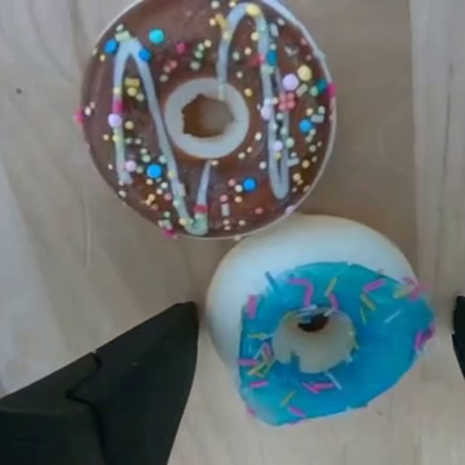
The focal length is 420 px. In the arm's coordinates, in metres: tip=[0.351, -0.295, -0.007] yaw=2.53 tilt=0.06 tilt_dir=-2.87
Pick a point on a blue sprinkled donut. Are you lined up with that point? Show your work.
Blue sprinkled donut: at (317, 324)
Spot straight below the gripper: (321, 310)
Offset right in the image ≈ -0.002 m
Offset up in the image ≈ 0.001 m
Image right, in the arm's axes = (cos(yaw), sin(yaw)) = (cos(2.53), sin(2.53)) = (-0.819, 0.574)
Image up, in the arm's axes = (-sin(yaw), cos(yaw)) = (-0.574, -0.819)
Move = offset right · image right + offset up · image up = -0.002 · (-0.819, 0.574) + 0.001 · (-0.574, -0.819) = (0.001, -0.002) m
New position = tip + move = (0.351, -0.295) + (0.001, -0.002) = (0.352, -0.297) m
Distance to move = √(0.001² + (-0.002)²) = 0.002 m
Lined up (within 0.02 m)? 0.002 < 0.02, so yes
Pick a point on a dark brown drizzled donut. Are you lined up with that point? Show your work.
Dark brown drizzled donut: at (204, 118)
Spot straight below the gripper: (321, 310)
Offset right in the image ≈ -0.026 m
Offset up in the image ≈ 0.049 m
Image right, in the arm's axes = (cos(yaw), sin(yaw)) = (cos(2.53), sin(2.53)) = (-0.819, 0.574)
Image up, in the arm's axes = (-sin(yaw), cos(yaw)) = (-0.574, -0.819)
Move = offset right · image right + offset up · image up = -0.026 · (-0.819, 0.574) + 0.049 · (-0.574, -0.819) = (-0.007, -0.055) m
New position = tip + move = (0.351, -0.295) + (-0.007, -0.055) = (0.344, -0.350) m
Distance to move = √((-0.007)² + (-0.055)²) = 0.055 m
Lined up (within 0.02 m)? 0.055 ≥ 0.02, so no
